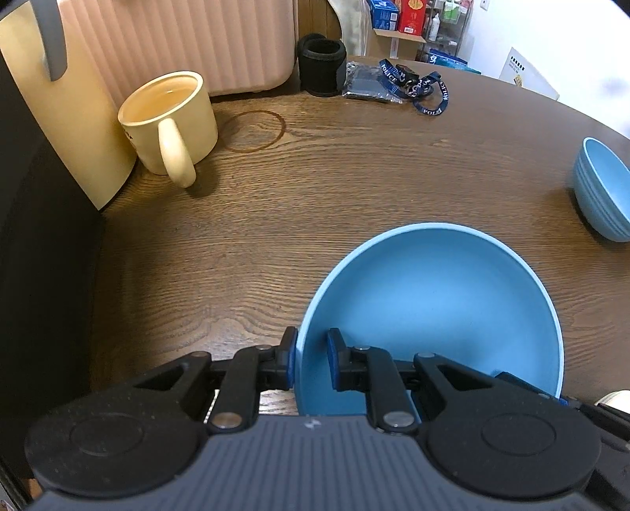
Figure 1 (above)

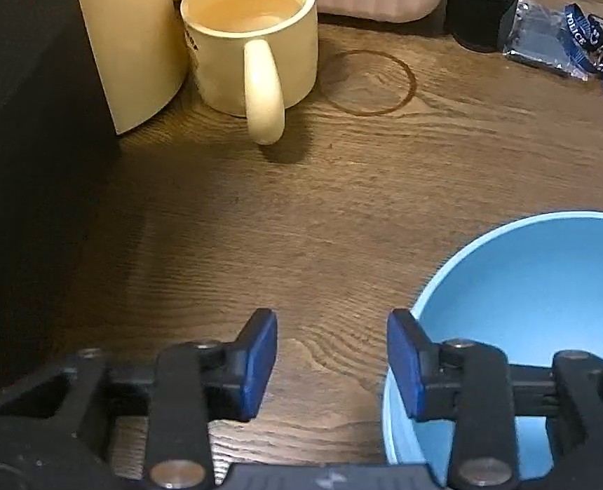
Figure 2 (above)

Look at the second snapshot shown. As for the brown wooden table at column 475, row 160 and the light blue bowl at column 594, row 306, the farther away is the brown wooden table.
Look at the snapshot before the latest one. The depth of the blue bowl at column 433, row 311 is 174 millimetres.
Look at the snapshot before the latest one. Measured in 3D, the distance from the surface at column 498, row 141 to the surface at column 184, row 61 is 408 millimetres.
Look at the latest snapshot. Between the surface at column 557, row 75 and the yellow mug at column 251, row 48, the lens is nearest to the yellow mug at column 251, row 48.
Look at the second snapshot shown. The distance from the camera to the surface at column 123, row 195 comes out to 345 millimetres.
